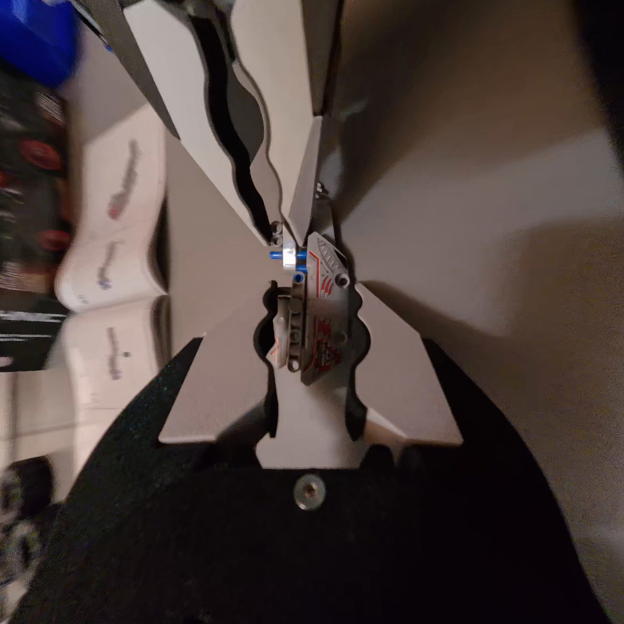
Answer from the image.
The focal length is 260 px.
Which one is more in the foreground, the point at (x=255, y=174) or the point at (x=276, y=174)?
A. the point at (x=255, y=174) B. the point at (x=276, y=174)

B. the point at (x=276, y=174)

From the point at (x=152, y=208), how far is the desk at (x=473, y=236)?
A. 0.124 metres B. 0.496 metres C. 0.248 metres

C. 0.248 metres

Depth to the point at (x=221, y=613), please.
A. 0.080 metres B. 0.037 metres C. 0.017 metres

B. 0.037 metres

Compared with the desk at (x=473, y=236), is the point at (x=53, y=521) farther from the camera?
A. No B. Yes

B. Yes

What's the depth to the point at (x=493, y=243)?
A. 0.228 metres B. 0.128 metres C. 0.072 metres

B. 0.128 metres

